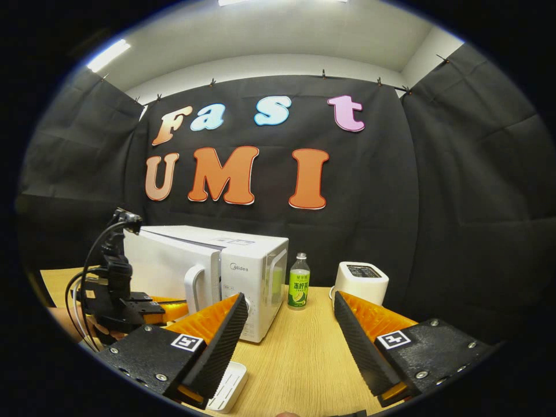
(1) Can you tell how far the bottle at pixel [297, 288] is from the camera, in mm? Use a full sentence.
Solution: Along the camera's viewing axis, the bottle at pixel [297, 288] is 500 mm out.
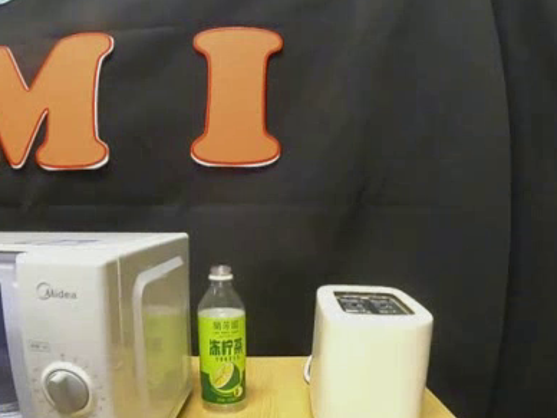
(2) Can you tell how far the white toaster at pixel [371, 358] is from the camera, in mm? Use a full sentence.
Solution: Along the camera's viewing axis, the white toaster at pixel [371, 358] is 444 mm out.
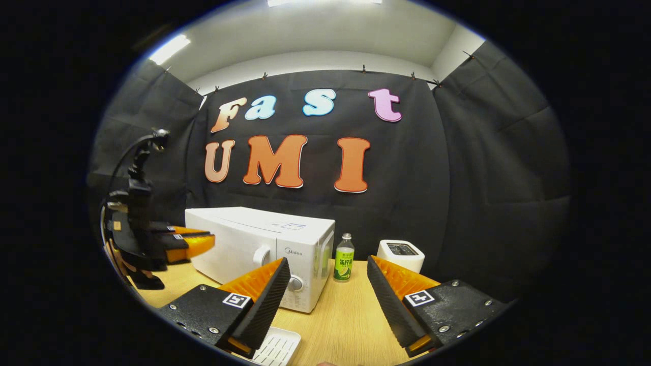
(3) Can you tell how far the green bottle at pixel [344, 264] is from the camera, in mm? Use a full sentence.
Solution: Along the camera's viewing axis, the green bottle at pixel [344, 264] is 482 mm out.
